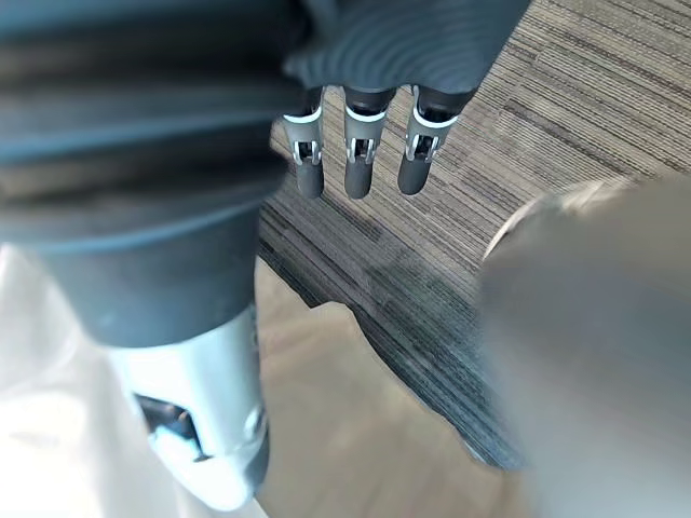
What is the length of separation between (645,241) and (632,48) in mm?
573

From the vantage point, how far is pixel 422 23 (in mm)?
63

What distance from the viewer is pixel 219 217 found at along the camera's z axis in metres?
0.056

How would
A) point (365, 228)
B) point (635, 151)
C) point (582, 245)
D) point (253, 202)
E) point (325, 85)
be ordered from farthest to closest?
point (365, 228), point (635, 151), point (582, 245), point (325, 85), point (253, 202)

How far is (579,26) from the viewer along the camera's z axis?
48.2 centimetres

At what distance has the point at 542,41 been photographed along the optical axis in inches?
19.90

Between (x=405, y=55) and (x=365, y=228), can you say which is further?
(x=365, y=228)

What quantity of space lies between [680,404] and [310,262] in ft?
2.337

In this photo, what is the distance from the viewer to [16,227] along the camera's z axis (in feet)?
0.153

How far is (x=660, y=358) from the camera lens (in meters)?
0.088

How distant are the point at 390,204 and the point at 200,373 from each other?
0.638m

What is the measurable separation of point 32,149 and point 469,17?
0.257 feet

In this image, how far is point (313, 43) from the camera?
62 millimetres

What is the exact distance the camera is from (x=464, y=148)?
0.587m

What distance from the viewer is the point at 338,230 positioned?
2.403 ft

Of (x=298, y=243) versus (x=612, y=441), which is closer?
(x=612, y=441)

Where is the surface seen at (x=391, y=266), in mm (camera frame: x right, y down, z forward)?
(115, -12, 684)

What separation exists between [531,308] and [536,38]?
1.943ft

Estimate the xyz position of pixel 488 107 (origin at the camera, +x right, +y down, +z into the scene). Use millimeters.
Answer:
(259, -281, 556)

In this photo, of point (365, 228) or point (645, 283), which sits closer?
point (645, 283)

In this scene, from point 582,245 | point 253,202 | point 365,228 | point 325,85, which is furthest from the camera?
point 365,228

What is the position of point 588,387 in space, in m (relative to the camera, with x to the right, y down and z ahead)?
(0.076, 0.035, 0.098)

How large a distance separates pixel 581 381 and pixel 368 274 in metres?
0.612
